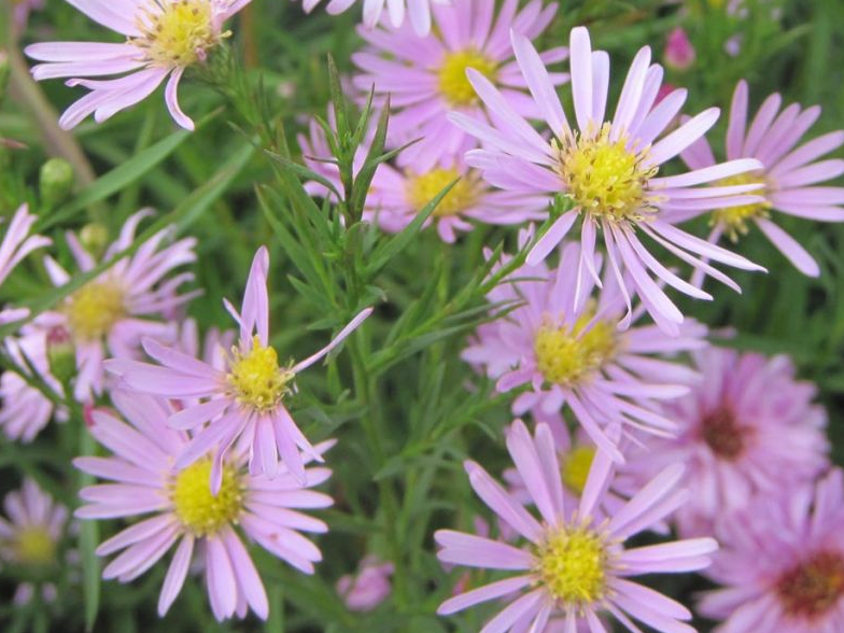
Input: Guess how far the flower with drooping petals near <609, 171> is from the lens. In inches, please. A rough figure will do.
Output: 7 in or so.
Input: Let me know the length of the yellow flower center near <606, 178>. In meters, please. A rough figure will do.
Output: 0.01 m.
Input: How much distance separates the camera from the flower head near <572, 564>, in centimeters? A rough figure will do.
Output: The camera is 20 cm from the flower head near <572, 564>.
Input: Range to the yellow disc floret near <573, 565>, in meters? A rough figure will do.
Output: About 0.20 m.
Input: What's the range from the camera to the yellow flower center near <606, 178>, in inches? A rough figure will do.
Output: About 7 in from the camera.
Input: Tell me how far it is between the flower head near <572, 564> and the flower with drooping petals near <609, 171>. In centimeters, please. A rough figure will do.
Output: 4 cm
